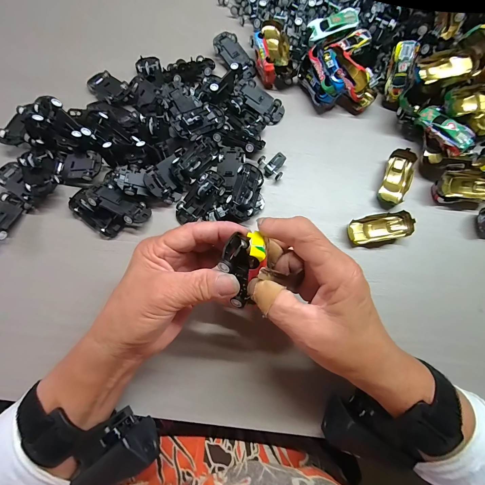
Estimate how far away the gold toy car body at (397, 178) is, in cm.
29.8
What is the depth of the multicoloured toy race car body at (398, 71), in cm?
31.4
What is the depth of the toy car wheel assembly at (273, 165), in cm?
29.9
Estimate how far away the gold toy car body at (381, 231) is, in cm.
28.1
